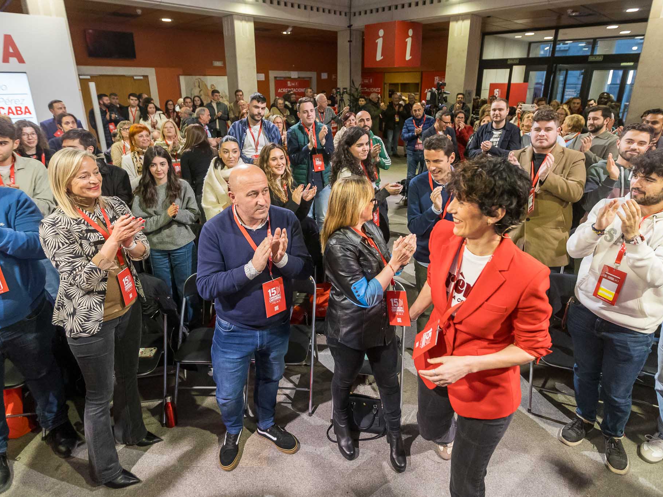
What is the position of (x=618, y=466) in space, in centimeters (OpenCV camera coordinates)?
(164, 125, 227)

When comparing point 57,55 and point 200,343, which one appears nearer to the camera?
point 200,343

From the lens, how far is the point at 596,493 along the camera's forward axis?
216 centimetres

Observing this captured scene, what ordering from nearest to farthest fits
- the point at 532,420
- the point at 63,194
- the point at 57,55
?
1. the point at 63,194
2. the point at 532,420
3. the point at 57,55

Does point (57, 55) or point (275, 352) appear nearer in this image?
point (275, 352)

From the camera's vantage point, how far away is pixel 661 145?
391 centimetres

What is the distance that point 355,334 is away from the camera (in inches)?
80.3

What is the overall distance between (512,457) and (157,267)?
293 cm

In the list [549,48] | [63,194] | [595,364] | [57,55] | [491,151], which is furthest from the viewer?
[549,48]

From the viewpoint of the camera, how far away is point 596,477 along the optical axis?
2.26 m

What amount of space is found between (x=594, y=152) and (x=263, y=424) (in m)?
4.30

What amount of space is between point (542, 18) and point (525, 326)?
1297cm

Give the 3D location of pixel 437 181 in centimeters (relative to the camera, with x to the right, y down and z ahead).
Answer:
(75, -48, 285)

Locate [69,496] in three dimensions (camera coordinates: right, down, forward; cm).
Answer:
(-141, 134, 221)

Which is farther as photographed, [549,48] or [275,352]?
[549,48]

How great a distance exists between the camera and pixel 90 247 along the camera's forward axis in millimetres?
1890

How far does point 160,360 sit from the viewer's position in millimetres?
3140

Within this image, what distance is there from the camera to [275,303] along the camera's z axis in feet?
6.96

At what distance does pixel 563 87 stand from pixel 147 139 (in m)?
11.8

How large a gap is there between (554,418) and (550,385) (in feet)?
1.19

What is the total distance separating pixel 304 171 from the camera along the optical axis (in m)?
4.95

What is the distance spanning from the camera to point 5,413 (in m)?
2.44

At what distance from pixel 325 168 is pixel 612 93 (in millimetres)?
9949
